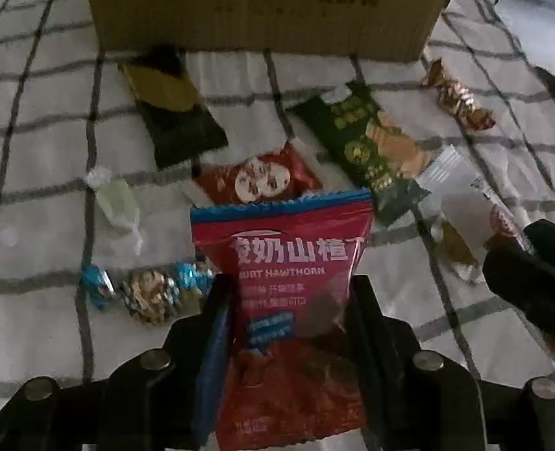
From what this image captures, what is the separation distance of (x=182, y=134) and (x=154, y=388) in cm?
15.5

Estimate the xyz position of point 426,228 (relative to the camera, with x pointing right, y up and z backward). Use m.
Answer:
(0.079, -0.003, -0.203)

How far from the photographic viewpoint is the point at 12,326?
156 mm

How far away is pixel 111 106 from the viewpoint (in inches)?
8.70

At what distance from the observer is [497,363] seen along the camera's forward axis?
0.170 metres

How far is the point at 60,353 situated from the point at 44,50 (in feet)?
0.718

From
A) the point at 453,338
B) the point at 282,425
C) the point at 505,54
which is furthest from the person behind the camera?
the point at 505,54

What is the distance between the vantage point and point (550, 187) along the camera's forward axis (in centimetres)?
22.3

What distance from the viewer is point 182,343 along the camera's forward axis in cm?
8.9

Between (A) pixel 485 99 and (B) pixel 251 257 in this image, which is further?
(A) pixel 485 99

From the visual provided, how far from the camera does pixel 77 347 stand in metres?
0.158

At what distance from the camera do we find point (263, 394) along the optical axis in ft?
0.347

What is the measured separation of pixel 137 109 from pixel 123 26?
6.2cm

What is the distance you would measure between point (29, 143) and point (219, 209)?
0.536 ft

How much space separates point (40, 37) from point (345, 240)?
0.285 meters

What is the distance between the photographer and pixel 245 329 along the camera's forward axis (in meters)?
0.108

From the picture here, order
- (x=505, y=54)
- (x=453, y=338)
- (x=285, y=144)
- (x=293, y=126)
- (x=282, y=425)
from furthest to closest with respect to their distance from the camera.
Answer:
(x=505, y=54), (x=293, y=126), (x=285, y=144), (x=453, y=338), (x=282, y=425)

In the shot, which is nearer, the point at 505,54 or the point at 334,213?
the point at 334,213

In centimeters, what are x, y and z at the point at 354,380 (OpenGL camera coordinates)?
(2.2, -4.5, -10.8)

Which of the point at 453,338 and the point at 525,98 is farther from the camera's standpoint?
the point at 525,98

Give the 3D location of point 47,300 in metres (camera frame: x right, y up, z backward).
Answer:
(-0.109, -0.038, -0.165)

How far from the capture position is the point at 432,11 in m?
0.216

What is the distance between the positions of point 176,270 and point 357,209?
9.5 centimetres
